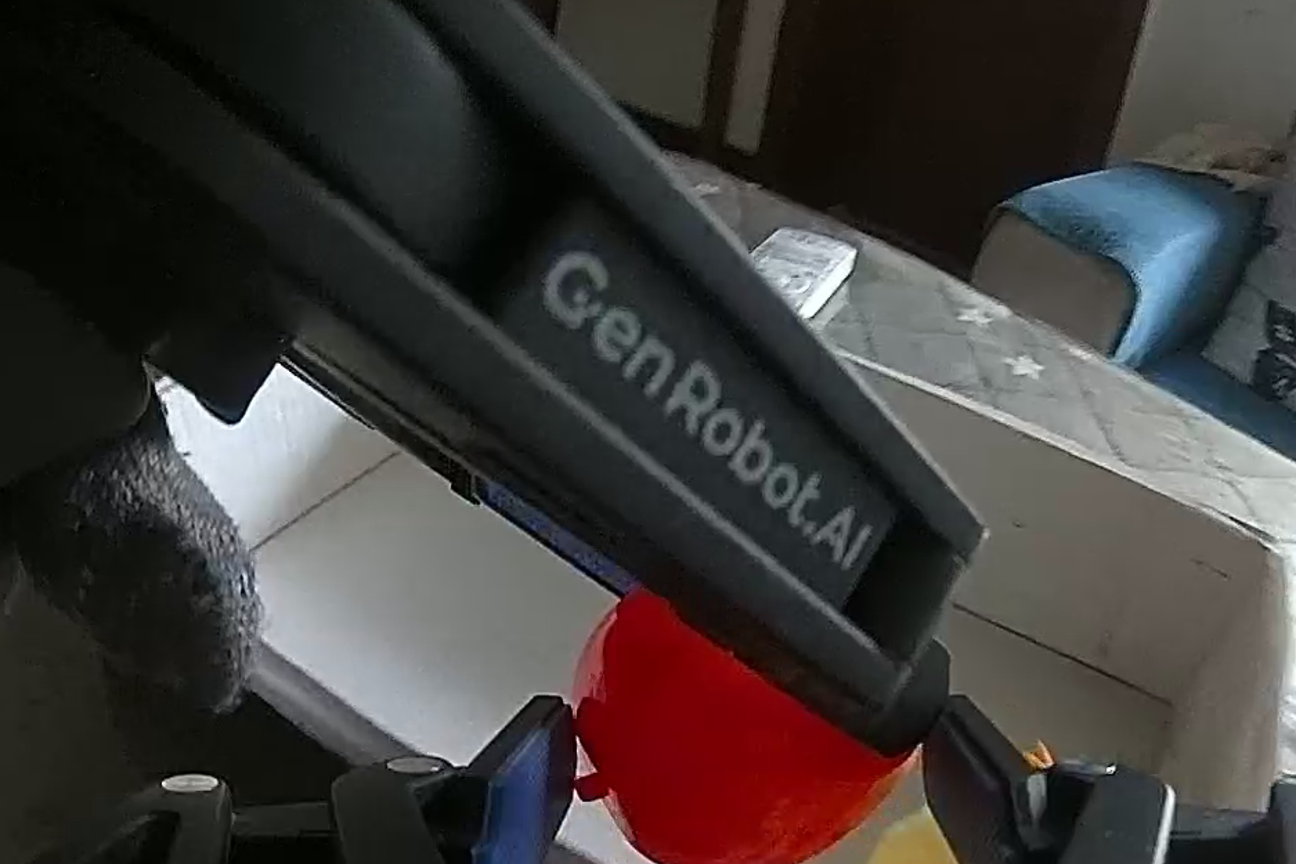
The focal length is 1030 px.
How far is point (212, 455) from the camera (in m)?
0.266
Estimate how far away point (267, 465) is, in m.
0.288
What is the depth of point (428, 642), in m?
0.265
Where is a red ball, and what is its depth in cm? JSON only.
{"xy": [721, 777], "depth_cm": 13.8}
